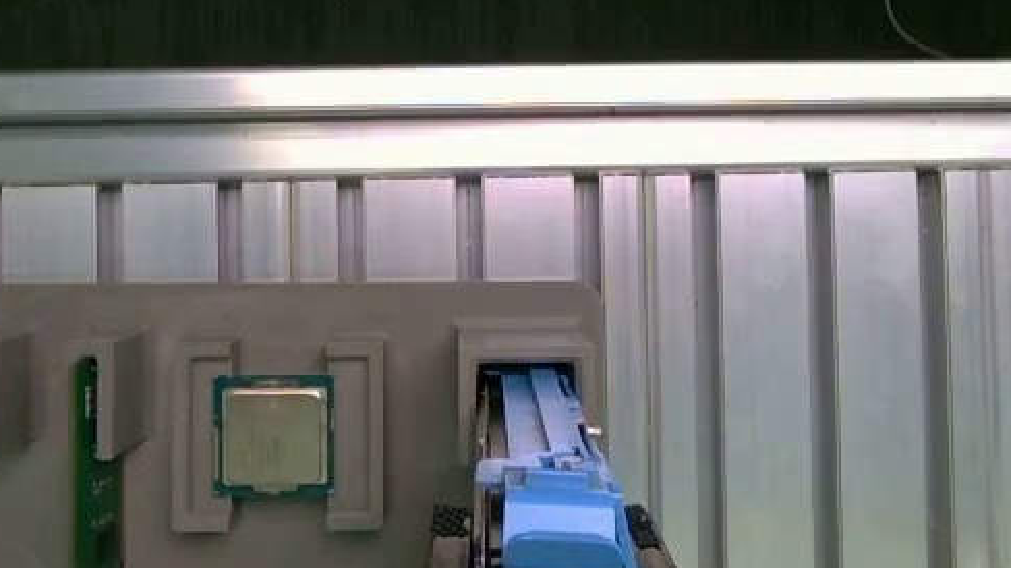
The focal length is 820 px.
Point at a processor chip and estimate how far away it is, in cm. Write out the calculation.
Location: (272, 419)
Opposite edges: (272, 378), (272, 496)
Size in the image = 496 - 378 = 118 px
Actual size ~ 3.6 cm
Depth = focal length * actual size / size in the image = 820 * 3.6 / 118 = 25.0 cm
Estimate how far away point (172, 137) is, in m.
0.270
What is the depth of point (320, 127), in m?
0.273
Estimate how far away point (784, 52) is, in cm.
111.8
